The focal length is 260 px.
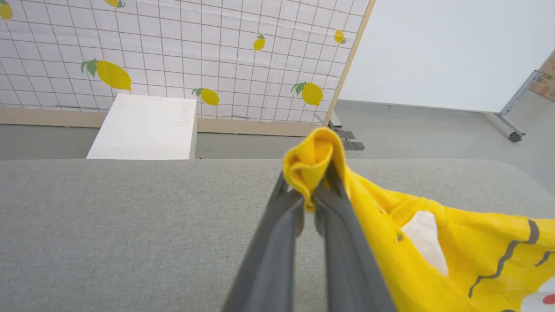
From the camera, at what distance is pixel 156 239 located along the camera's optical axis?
0.993 ft

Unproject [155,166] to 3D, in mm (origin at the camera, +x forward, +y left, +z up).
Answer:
(387, 173, -15)

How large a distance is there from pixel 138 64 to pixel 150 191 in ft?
1.801

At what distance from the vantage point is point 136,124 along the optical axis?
0.739 meters

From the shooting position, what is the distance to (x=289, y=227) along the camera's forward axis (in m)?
0.073

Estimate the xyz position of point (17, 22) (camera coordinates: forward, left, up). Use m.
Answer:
(0.626, 0.628, 0.321)

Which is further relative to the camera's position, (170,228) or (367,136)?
(367,136)

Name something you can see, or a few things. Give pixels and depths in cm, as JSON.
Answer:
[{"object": "yellow cloth", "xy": [313, 162], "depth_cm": 8.6}, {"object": "lemon-patterned grid partition", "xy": [144, 36], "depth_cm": 69.4}]

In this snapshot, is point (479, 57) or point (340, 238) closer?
point (340, 238)

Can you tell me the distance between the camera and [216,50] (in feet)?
2.449

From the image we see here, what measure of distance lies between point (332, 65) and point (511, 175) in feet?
1.864

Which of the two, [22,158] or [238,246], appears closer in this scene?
[238,246]

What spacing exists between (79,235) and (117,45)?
594 mm

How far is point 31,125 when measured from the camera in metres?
0.851

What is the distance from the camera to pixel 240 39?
0.734m

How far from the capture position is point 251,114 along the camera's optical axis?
93.4 cm

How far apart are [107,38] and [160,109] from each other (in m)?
0.222

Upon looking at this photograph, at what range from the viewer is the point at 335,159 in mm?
94
